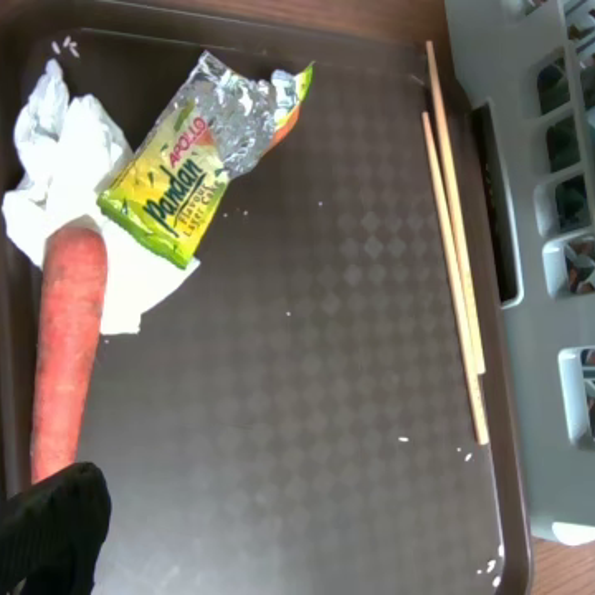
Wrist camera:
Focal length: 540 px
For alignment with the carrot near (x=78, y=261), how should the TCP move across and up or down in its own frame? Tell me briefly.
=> The gripper should go 134 mm left and 24 mm down.
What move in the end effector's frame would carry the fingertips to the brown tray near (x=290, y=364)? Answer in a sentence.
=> The gripper should go 43 mm left, 105 mm down and 200 mm forward.
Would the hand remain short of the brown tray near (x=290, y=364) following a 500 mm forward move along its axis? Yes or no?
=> No.
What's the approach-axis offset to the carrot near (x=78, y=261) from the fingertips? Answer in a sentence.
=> Along where the gripper points, the separation between its tips and the carrot near (x=78, y=261) is 164 mm.
